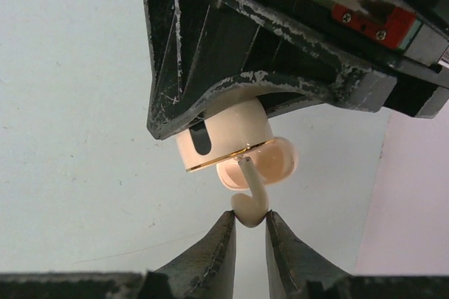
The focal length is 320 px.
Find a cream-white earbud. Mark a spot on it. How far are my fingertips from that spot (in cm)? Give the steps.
Where the fingertips would meet: at (250, 215), depth ≈ 14.9 cm
Cream-white earbud: at (249, 207), depth ≈ 13.8 cm
Forward = object depth − fingertip depth = 13.8 − 14.9 = -1.1 cm
Right of the fingertips ≈ 0.0 cm
Down from the fingertips ≈ -0.5 cm
Distance = √(forward² + right² + down²) = √((-1.1)² + 0.0² + (-0.5)²) = 1.2 cm
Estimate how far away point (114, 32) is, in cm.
30.0
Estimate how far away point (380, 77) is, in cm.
7.1
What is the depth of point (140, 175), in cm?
35.8
